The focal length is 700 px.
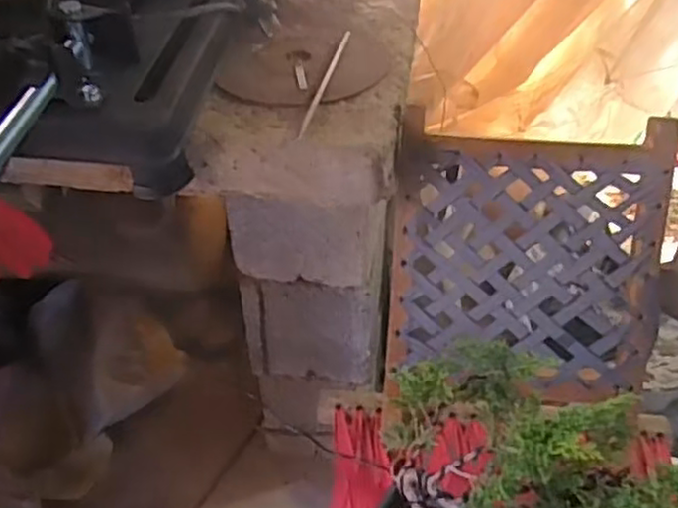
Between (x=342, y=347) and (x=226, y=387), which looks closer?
(x=342, y=347)

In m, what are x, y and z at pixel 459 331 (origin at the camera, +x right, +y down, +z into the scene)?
(0.122, 0.078, 0.702)

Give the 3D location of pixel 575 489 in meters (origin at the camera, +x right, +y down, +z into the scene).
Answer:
(0.178, 0.178, 0.524)

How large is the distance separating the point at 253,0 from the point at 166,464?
0.713m

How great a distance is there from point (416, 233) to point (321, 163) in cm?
12.6

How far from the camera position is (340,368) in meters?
0.951

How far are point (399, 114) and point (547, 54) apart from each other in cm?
56.2

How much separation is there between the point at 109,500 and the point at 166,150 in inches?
25.86

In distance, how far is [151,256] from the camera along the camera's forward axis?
46.89 inches

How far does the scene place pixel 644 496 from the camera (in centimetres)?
50.2

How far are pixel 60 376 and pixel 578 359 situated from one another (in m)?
0.860

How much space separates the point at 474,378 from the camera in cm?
56.8

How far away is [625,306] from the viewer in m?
0.679

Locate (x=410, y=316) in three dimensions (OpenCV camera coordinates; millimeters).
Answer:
(73, 64, 708)

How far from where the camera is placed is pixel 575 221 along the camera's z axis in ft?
2.185

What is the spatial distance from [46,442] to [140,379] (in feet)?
0.574

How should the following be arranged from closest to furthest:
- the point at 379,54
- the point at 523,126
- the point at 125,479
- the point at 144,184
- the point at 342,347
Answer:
the point at 144,184
the point at 379,54
the point at 342,347
the point at 125,479
the point at 523,126

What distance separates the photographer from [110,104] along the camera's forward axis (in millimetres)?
598

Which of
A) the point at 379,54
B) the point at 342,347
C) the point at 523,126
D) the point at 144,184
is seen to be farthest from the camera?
the point at 523,126

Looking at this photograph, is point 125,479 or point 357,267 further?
point 125,479

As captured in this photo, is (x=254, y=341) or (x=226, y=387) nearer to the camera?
(x=254, y=341)

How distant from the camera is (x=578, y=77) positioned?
3.581 ft

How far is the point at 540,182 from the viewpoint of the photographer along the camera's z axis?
0.663 metres
